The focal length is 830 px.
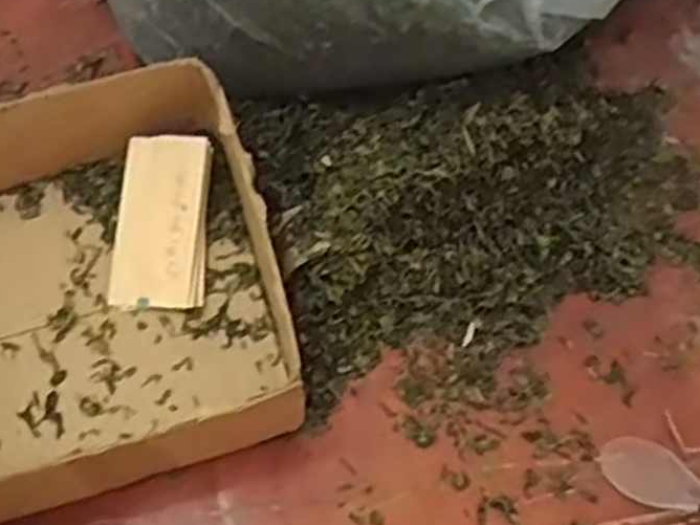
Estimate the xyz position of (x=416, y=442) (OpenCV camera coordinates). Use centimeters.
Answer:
(3.9, 10.5, 48.3)

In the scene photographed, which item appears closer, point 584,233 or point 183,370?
point 183,370

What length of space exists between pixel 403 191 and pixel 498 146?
0.220ft

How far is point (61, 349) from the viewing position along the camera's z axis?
491 millimetres

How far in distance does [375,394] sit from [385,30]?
0.21 meters

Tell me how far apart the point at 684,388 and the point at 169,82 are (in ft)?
1.20

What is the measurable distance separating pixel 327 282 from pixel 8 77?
0.31m

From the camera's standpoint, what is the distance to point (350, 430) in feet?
1.59

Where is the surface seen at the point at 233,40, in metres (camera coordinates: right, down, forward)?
(-0.077, -0.145, 0.544)

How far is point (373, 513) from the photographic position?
461 mm

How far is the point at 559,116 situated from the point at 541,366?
155 mm

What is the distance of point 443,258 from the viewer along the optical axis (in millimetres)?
516

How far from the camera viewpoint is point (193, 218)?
51.1 centimetres

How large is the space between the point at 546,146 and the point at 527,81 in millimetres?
49

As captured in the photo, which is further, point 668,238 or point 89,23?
point 89,23

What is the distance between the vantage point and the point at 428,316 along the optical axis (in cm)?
51.7

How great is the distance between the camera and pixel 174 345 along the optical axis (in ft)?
1.62

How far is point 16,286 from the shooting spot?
20.17 inches

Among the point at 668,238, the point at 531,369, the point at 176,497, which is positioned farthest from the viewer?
the point at 668,238

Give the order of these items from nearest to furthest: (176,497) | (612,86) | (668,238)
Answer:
(176,497) < (668,238) < (612,86)

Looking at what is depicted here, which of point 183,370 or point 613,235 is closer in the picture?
point 183,370

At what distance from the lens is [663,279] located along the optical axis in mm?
541

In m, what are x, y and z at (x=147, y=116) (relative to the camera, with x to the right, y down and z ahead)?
(-0.134, -0.096, 0.541)
